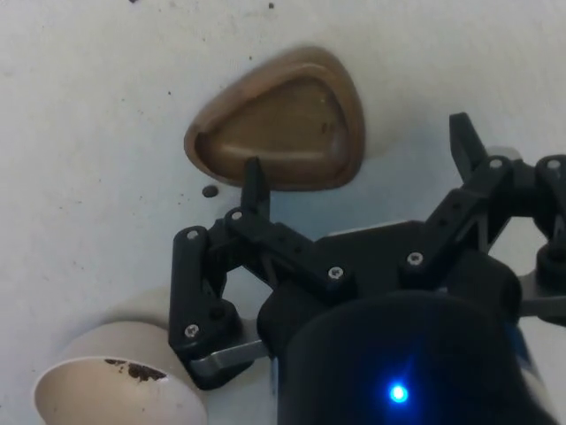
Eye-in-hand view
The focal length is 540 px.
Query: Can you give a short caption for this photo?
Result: Black gripper near a brown dish and a pale cup
Query: What distance separates the surface at [95, 62] from the camera (metres)?
Result: 0.279
Query: Looking at this photo, what's the depth of the surface at [64, 128] (metres)?
Result: 0.304
Query: Determine the distance from the surface at [95, 62] to the cup seen at [119, 394]. Measure in metres.
Result: 0.261
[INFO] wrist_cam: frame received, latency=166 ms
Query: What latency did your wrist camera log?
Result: 166 ms
Query: How much extra depth does the surface at [544, 347] have over the surface at [283, 12] (metres)?
Result: 0.128
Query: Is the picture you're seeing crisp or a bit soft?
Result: A bit soft
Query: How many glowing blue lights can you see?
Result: One
